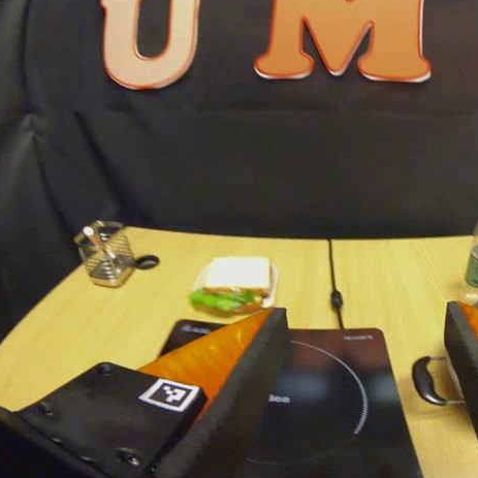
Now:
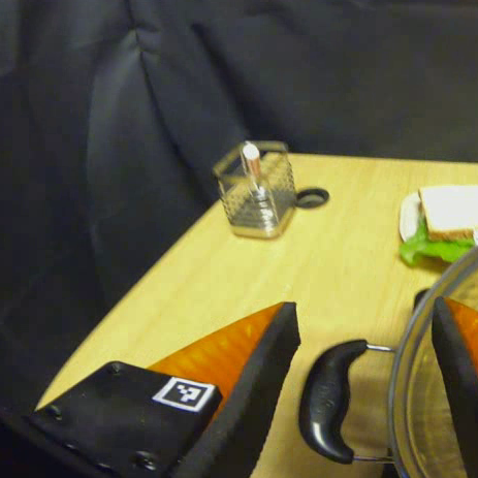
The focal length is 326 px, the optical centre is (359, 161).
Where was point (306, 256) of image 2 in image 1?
[135, 302]
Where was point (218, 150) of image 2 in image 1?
[87, 220]
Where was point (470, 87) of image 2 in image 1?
[270, 175]
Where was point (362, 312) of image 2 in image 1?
[156, 339]
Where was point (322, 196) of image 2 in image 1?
[155, 261]
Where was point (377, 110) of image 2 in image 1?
[203, 193]
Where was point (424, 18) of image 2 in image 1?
[231, 120]
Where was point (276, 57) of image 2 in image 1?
[130, 147]
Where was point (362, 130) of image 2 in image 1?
[195, 208]
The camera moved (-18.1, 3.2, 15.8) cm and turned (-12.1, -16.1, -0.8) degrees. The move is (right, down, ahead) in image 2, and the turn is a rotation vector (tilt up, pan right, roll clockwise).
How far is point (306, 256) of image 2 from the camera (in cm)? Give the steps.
Match in image 1: (135, 302)
Lens distortion: too large to triangulate
Depth by eye: about 36.5 cm
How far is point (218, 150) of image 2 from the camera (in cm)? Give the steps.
Match in image 1: (87, 220)
Lens distortion: too large to triangulate
Depth by eye: about 63.8 cm
